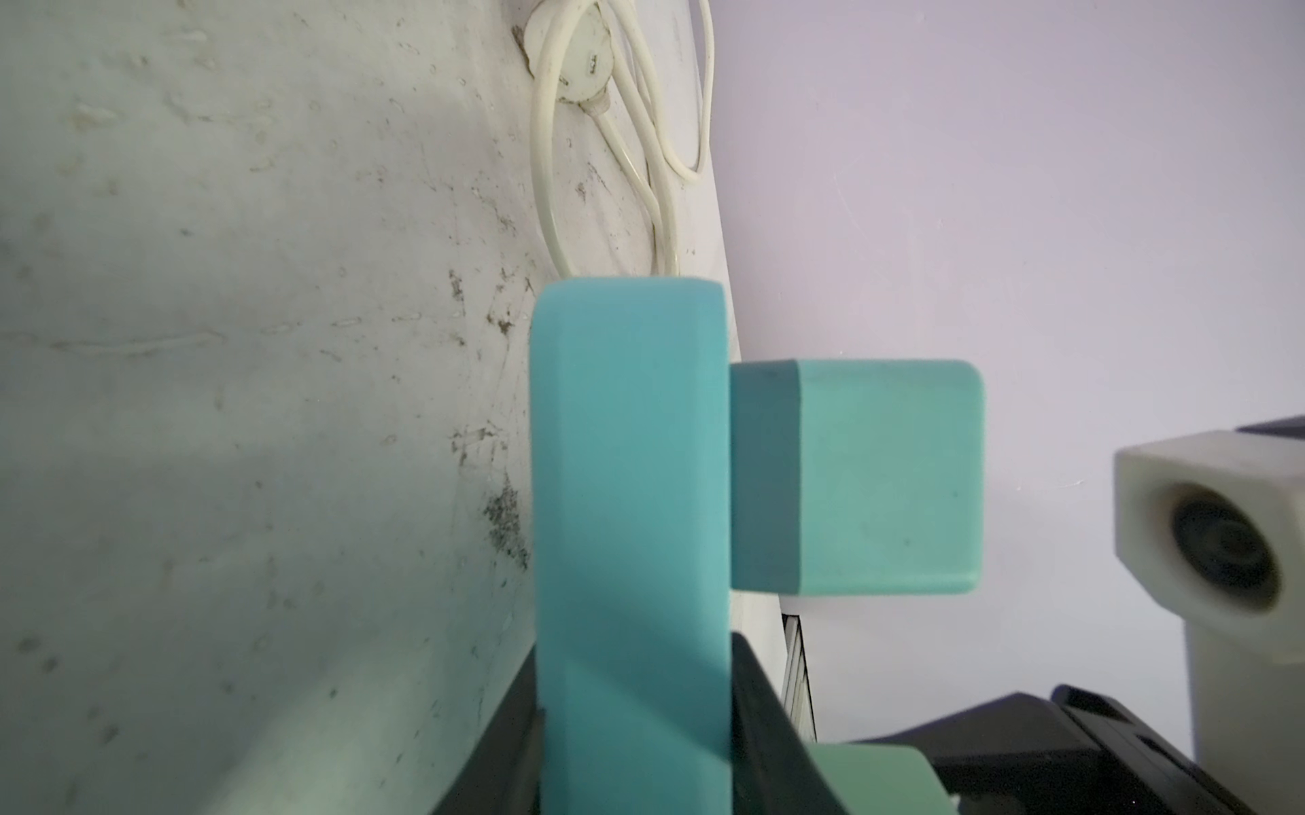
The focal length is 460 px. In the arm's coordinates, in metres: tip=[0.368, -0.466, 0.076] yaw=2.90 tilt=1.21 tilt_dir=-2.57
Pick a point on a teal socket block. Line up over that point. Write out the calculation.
Teal socket block: at (854, 439)
Going straight down, the gripper lands at: (436, 641)
Gap right in the picture ≈ -0.004 m
Gap up in the picture ≈ 0.038 m
Picture right, in the arm's axes = (cos(yaw), sin(yaw)) = (cos(2.90), sin(2.90)) = (-0.971, 0.239)
Picture up, in the arm's axes = (-sin(yaw), cos(yaw)) = (-0.239, -0.971)
Move = gap right × picture right + gap up × picture up = -0.004 × (-0.971, 0.239) + 0.038 × (-0.239, -0.971) = (-0.005, -0.038) m
New position = tip + move = (0.368, -0.466) + (-0.005, -0.038) = (0.363, -0.504) m
Length of the move = √((-0.005)² + (-0.038)²) = 0.038 m
Lined up to begin with (within 0.02 m)? 0.038 ≥ 0.02, so no
